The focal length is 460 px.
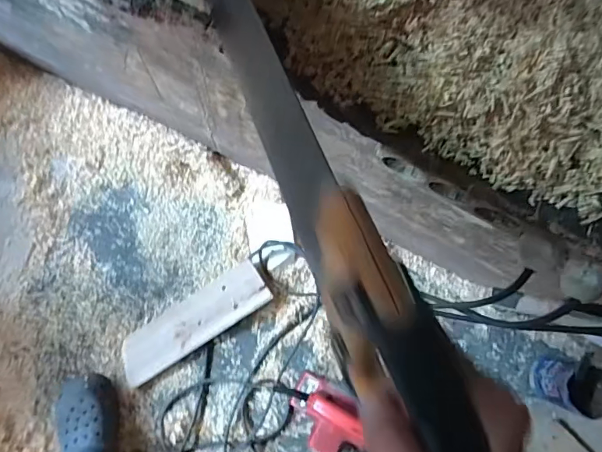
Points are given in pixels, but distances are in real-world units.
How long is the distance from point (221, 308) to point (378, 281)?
2.649ft

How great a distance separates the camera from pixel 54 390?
3.143ft

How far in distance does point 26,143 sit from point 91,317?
400 mm

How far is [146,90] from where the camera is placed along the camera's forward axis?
78.8 cm

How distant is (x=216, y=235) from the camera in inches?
40.29

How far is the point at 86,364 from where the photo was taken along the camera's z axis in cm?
96.9

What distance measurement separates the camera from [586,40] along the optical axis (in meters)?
0.311

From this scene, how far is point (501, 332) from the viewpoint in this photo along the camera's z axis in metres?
1.068

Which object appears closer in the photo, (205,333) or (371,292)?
(371,292)

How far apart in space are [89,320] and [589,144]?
3.164 ft

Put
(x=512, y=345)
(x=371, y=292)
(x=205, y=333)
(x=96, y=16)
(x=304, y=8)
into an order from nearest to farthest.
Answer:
(x=371, y=292) < (x=304, y=8) < (x=96, y=16) < (x=205, y=333) < (x=512, y=345)

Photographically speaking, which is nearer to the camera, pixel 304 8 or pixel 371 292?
pixel 371 292

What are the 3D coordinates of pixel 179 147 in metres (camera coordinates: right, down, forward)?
(-0.266, -0.171, 1.000)

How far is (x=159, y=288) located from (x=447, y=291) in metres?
0.652

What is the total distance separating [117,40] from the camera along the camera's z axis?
2.057ft

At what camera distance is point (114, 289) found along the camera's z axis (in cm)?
98.2

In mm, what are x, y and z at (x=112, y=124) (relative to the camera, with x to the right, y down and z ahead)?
(-411, -221, 995)

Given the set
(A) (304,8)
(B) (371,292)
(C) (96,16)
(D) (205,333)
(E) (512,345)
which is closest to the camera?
(B) (371,292)

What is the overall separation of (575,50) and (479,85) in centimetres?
7.4

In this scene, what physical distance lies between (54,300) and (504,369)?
1.011 m

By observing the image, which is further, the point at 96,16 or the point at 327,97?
the point at 96,16

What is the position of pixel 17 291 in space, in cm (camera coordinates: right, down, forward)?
(-60.2, 14.0, 96.9)

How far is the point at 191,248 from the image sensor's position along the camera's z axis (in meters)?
1.014
